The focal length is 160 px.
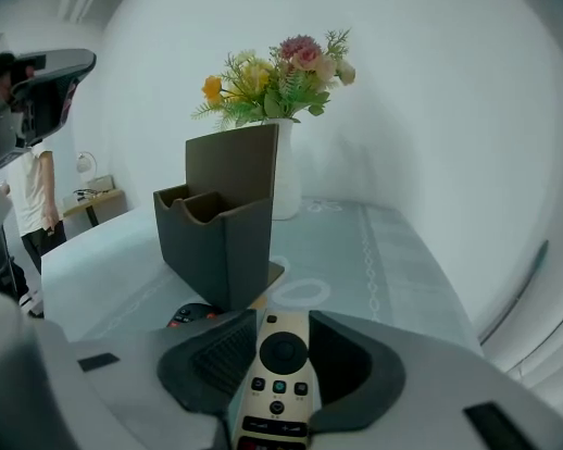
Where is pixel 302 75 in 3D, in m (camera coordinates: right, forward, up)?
(0.030, 0.188, 0.216)

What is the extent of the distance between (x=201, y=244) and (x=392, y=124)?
489mm

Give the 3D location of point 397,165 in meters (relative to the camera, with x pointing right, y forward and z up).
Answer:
(0.308, 0.370, 0.159)

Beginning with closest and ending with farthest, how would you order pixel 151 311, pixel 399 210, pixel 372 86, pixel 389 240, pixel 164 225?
pixel 151 311, pixel 164 225, pixel 389 240, pixel 372 86, pixel 399 210

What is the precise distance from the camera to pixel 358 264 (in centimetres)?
20.7

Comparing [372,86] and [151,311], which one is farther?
[372,86]

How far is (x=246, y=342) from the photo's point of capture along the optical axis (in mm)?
93

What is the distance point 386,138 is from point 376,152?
1.79 inches

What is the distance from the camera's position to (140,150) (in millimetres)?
737

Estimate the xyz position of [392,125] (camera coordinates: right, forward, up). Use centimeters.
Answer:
(28.4, 33.4, 25.6)

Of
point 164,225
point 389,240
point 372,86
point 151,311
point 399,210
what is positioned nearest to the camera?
point 151,311

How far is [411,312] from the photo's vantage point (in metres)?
0.13

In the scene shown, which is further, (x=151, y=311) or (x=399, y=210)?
(x=399, y=210)

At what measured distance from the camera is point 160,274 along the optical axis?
0.591 feet

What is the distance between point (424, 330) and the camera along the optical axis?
0.11 metres

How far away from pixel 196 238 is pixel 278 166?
219 millimetres

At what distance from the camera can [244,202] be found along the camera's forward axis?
152mm

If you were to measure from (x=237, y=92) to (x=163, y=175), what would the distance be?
0.72m

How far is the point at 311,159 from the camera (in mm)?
455

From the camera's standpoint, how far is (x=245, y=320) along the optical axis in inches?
3.71

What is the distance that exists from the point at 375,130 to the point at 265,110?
0.30m

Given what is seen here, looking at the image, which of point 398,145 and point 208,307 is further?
point 398,145

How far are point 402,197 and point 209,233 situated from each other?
0.49m
